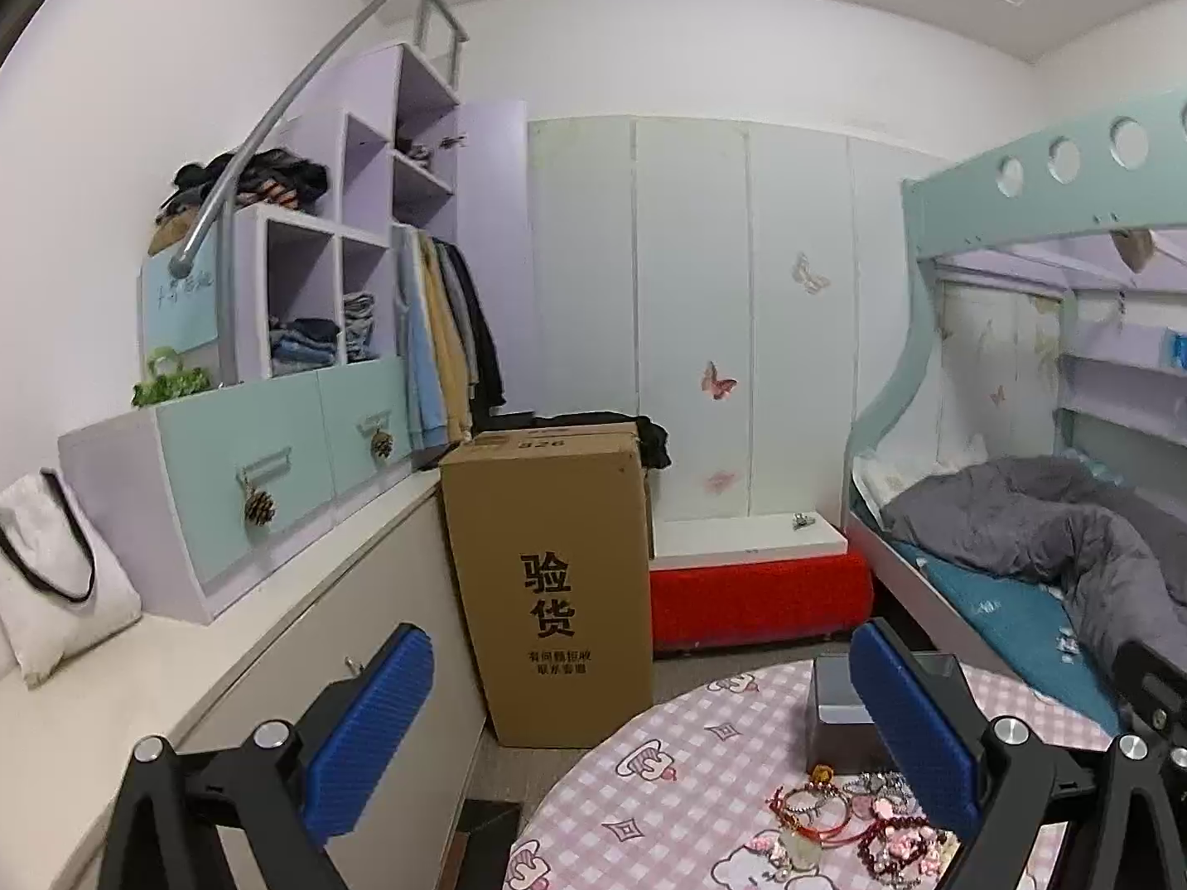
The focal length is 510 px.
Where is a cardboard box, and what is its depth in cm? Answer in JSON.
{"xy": [543, 510], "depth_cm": 108.0}
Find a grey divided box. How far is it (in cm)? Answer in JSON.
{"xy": [842, 742], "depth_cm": 35.4}
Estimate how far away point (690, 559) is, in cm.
158.1
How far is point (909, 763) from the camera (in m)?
0.075
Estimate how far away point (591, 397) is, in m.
1.735
